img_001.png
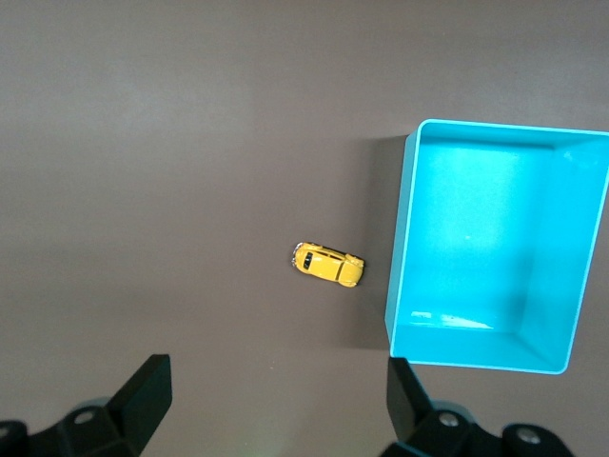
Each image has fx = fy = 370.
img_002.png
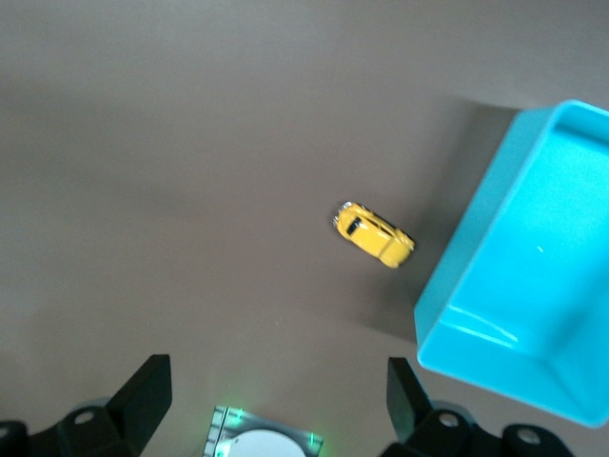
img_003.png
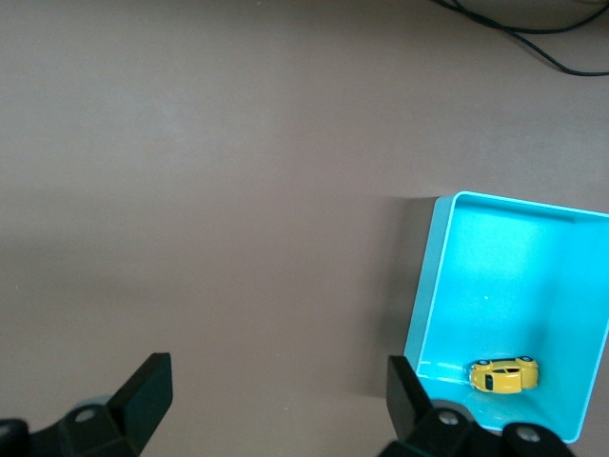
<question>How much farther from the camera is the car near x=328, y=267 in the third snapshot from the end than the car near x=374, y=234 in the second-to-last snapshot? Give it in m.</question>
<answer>0.088</answer>
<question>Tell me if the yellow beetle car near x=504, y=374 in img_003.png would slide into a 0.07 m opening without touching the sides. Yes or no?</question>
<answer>yes</answer>
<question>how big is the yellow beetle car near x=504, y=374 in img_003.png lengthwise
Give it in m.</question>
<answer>0.104</answer>
